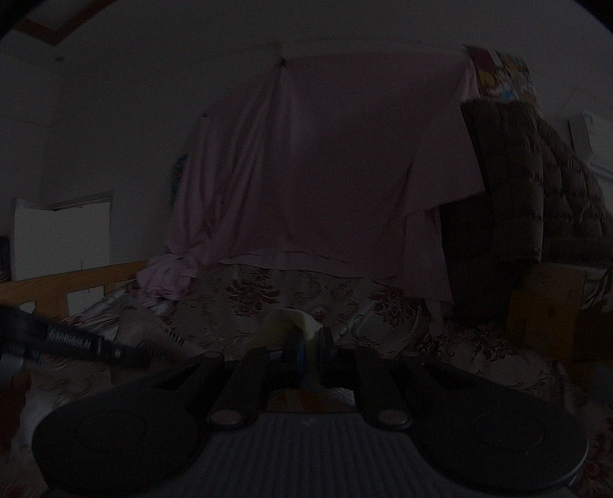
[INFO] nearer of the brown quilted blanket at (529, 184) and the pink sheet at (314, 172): brown quilted blanket
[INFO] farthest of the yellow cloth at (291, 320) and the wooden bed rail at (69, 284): wooden bed rail
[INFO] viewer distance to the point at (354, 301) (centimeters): 66.6
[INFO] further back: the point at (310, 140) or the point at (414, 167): point at (310, 140)
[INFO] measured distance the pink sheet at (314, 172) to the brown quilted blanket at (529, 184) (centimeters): 76.4
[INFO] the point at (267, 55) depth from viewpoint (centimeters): 112.0
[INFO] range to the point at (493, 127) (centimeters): 56.8
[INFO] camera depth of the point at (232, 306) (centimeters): 69.3
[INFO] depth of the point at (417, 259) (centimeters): 71.8
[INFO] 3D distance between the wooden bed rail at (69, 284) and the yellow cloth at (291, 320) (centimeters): 74.8
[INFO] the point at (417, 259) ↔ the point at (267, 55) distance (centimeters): 121.7
